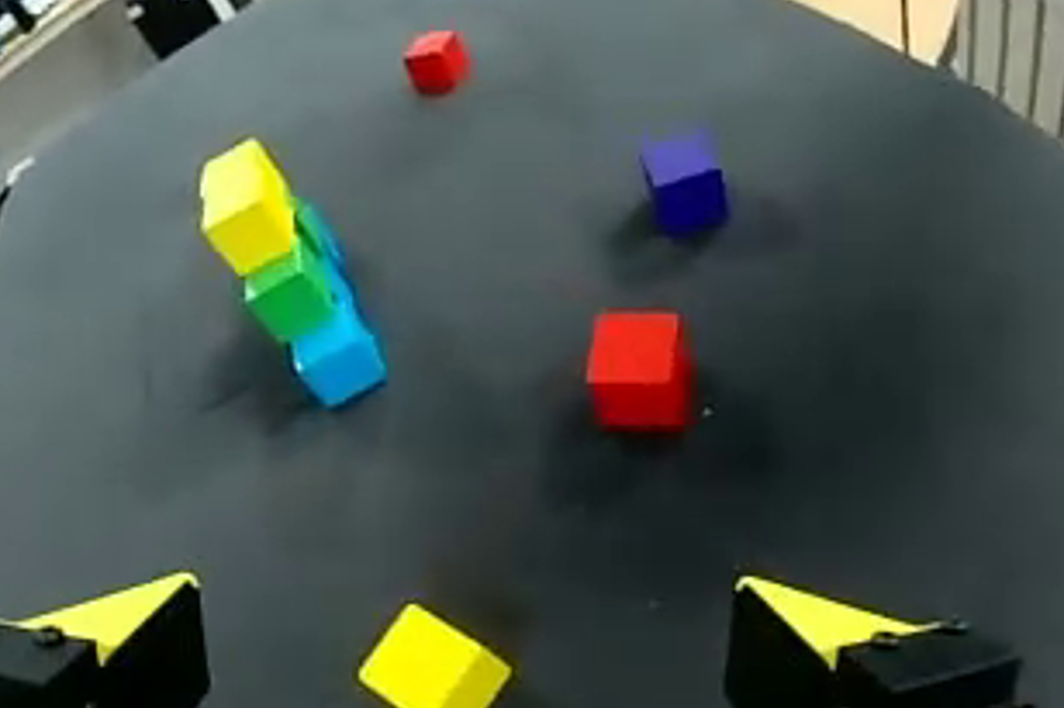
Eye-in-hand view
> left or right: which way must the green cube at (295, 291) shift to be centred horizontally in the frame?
right
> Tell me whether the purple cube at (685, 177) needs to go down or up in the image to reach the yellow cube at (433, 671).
down
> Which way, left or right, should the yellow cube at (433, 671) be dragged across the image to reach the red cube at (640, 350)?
right
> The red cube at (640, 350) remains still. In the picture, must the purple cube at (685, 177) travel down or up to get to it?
down
